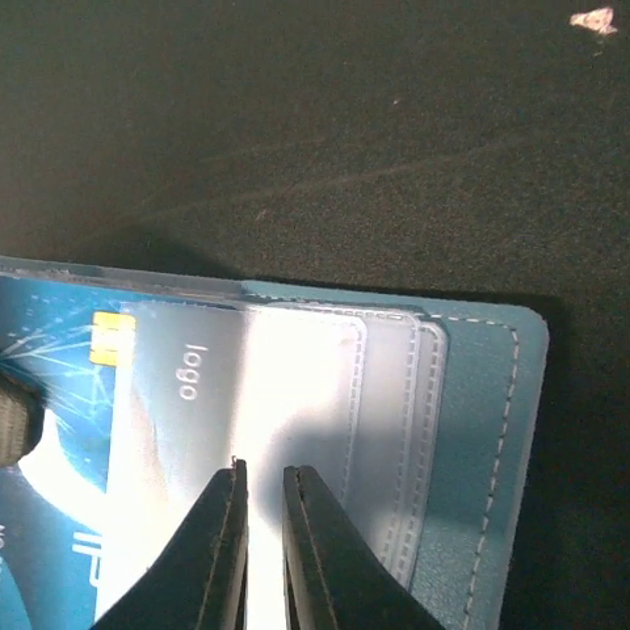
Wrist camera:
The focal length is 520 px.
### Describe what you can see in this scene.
A flat blue holder with a stitched border and clear plastic sleeves lies on a dark surface, with a printed blue item at the left. The dark tips of a gripper reach in from the bottom, and a small pale scrap sits near the top right corner.

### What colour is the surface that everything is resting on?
The surface is black or very dark grey.

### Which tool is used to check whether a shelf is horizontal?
A spirit level.

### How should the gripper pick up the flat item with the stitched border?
Grip it gently by an edge.

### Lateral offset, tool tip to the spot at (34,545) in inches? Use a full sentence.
Relative to the jaws, the side-to-side position of the spot at (34,545) is 2.0 in left.

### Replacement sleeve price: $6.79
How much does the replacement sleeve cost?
The replacement sleeve costs $6.79.

